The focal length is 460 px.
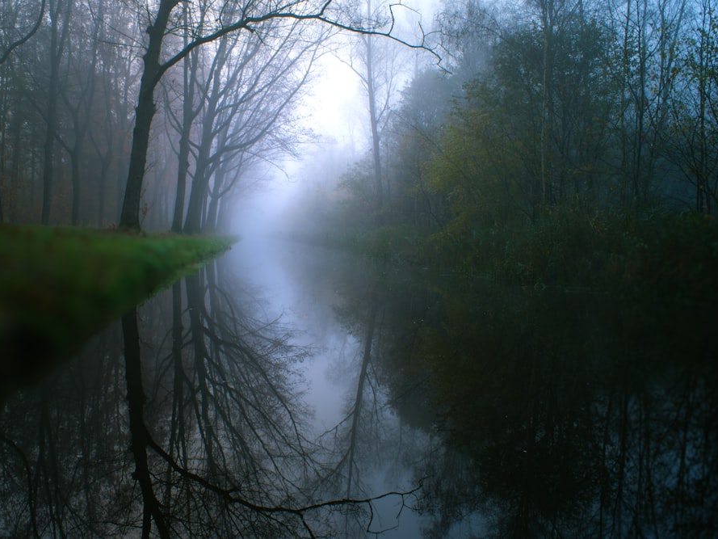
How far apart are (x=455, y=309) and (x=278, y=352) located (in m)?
3.00

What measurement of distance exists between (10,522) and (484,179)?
12107 millimetres

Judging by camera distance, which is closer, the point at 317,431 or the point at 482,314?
the point at 317,431

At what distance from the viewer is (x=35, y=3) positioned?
15638 millimetres

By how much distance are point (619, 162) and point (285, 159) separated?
1622 centimetres

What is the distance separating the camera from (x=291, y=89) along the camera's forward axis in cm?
2031

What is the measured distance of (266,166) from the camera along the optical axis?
37891mm

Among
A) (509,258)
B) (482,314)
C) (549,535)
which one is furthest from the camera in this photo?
(509,258)

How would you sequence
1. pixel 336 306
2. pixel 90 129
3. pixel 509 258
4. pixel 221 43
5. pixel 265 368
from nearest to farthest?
1. pixel 265 368
2. pixel 336 306
3. pixel 509 258
4. pixel 221 43
5. pixel 90 129

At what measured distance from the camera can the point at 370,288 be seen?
9.04 metres

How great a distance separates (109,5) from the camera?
59.8 feet

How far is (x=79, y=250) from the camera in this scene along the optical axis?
3.67 m

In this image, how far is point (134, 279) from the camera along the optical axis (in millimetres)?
4403

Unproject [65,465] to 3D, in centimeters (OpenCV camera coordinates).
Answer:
(-127, 85, 205)

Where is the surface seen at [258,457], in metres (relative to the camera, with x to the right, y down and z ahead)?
(-0.50, 0.94, 2.33)

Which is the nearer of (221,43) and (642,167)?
(642,167)

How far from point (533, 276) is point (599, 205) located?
13.6ft

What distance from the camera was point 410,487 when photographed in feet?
6.64

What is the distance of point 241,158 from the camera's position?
26399 mm

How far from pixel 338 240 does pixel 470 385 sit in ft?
78.4

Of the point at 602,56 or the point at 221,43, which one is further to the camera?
the point at 221,43

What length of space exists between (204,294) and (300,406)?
4890 millimetres

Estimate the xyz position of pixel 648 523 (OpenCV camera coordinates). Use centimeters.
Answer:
(104, 91, 162)
